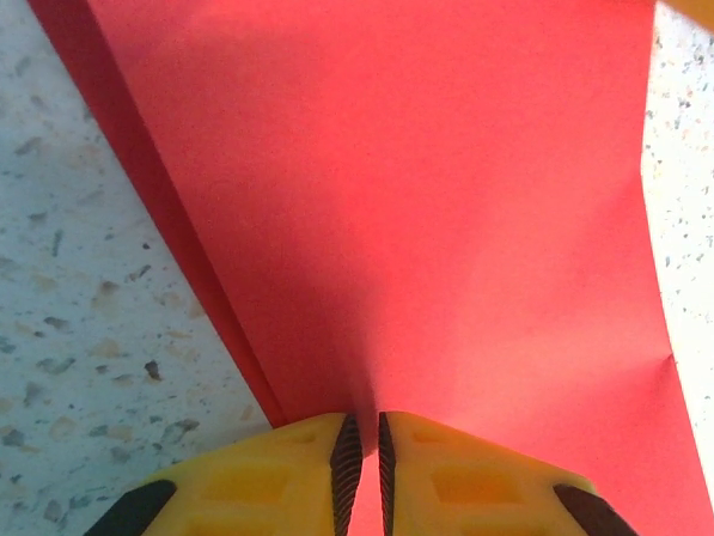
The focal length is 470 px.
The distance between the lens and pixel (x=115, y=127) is 2.4 in.
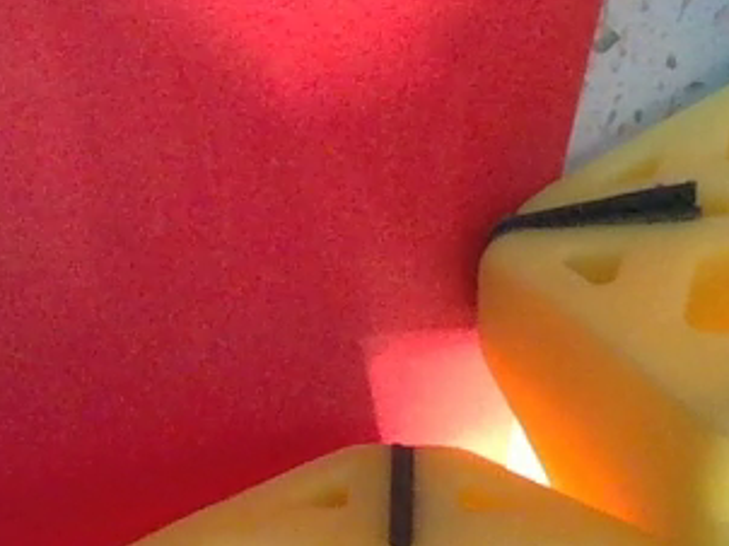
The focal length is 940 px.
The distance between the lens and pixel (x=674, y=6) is 3.8 in.
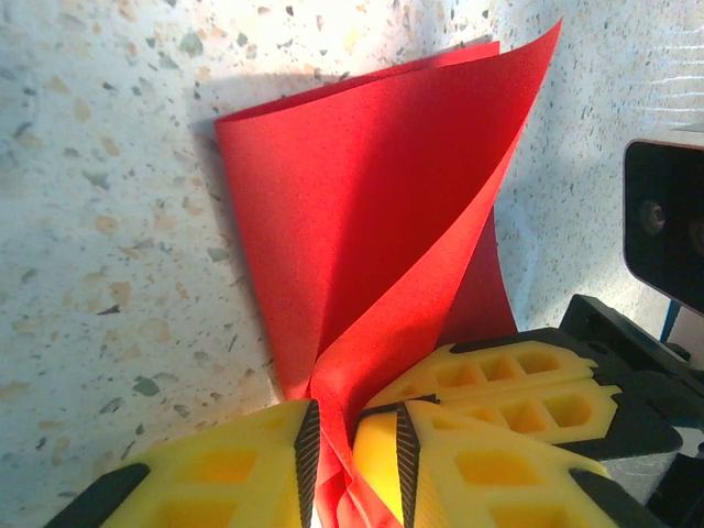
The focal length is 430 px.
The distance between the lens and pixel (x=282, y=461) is 2.5 in.
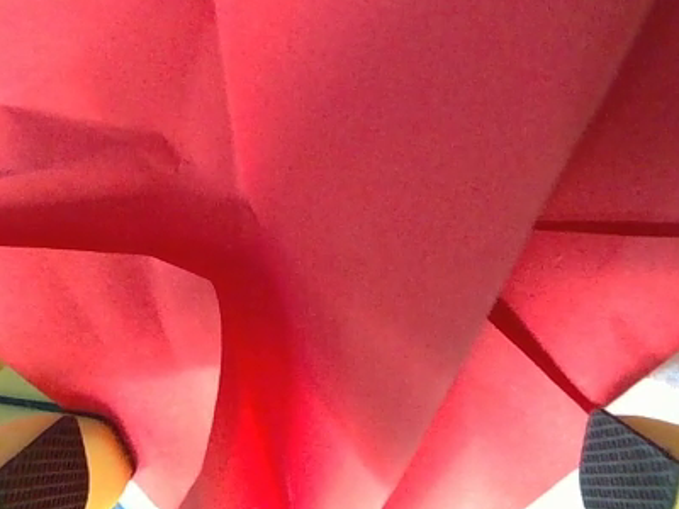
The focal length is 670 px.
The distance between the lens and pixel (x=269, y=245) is 4.0 in.
